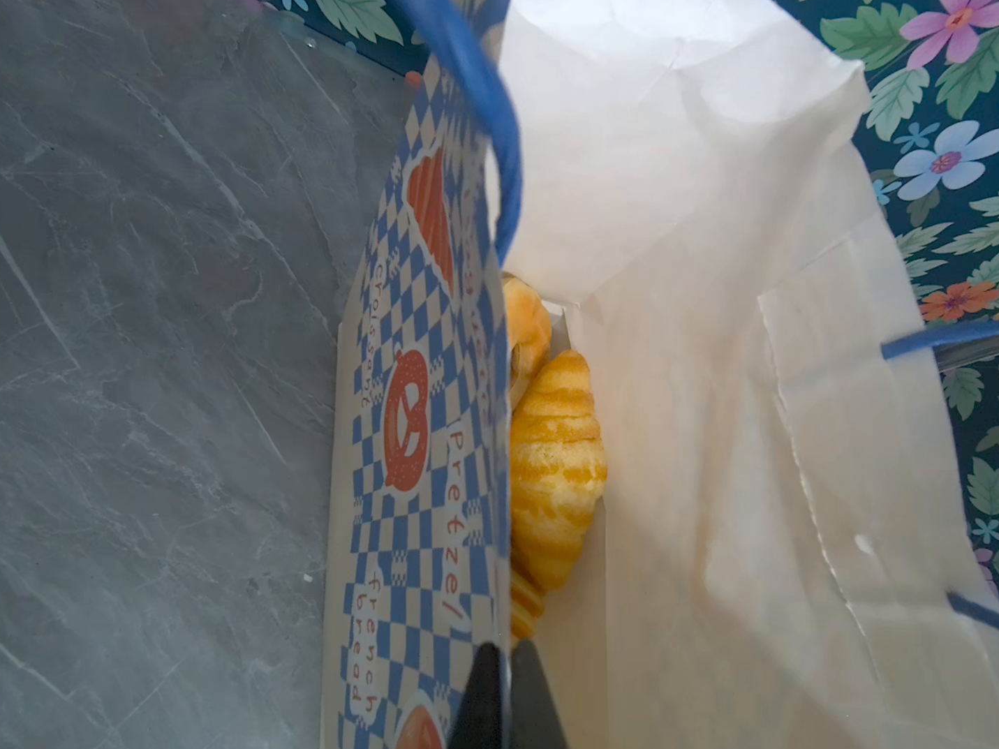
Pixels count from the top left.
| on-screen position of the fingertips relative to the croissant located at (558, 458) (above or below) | below |
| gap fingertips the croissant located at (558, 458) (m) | 0.187 |
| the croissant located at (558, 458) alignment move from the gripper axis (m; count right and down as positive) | (0.029, 0.067) |
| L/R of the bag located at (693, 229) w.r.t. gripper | right |
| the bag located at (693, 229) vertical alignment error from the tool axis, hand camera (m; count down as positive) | -0.055 |
